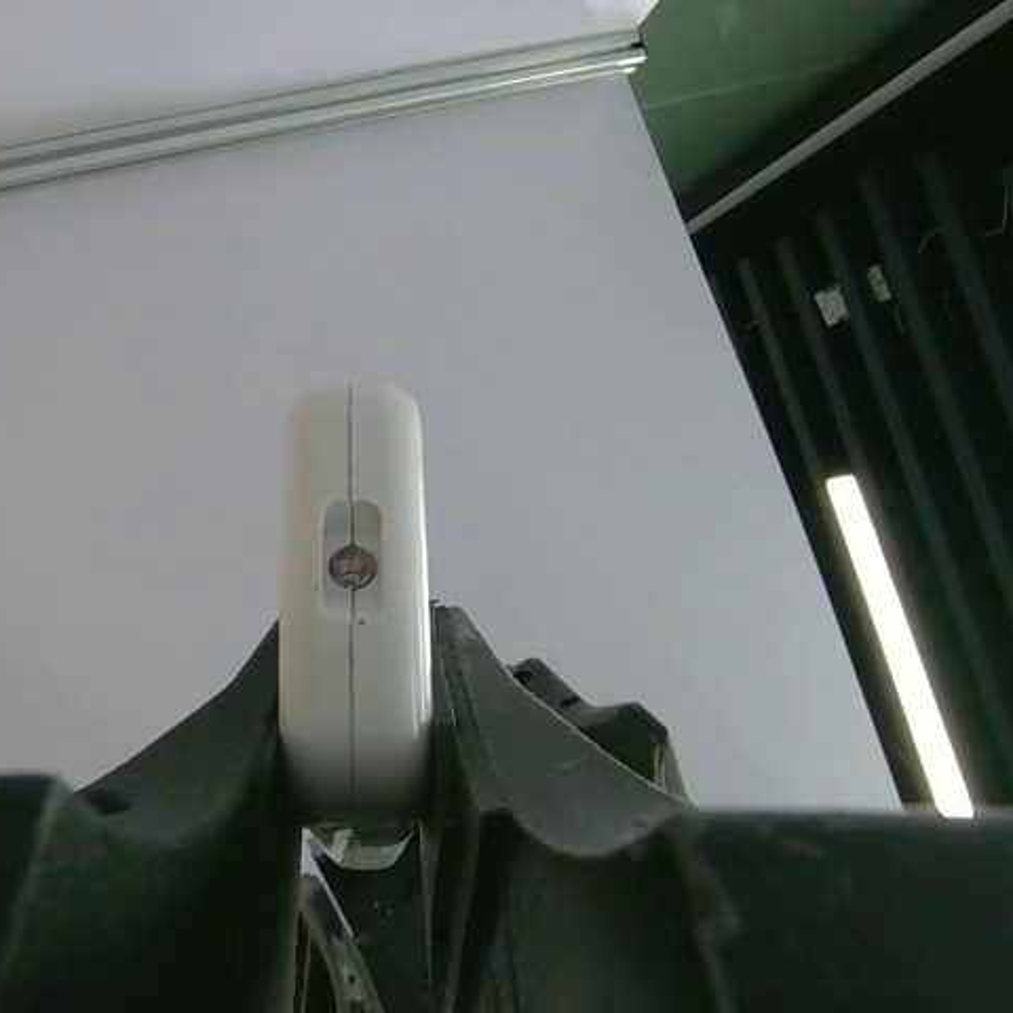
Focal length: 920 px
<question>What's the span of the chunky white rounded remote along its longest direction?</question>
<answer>Estimated 5.1 centimetres.</answer>
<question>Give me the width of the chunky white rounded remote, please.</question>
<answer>I'd say 1.6 centimetres.</answer>
